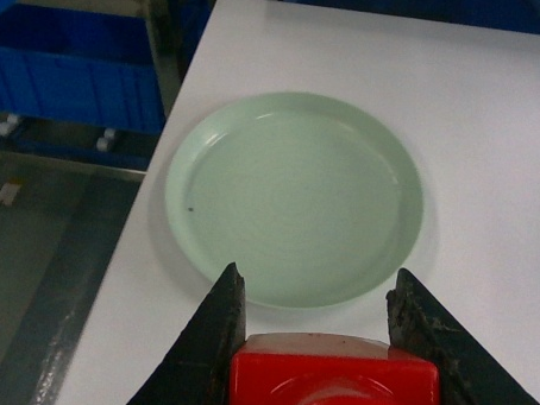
the pale green plate width (centimeters) = 18
Euclidean distance the red block to the pale green plate (centimeters) = 28
viewer distance to the white table (centimeters) = 39
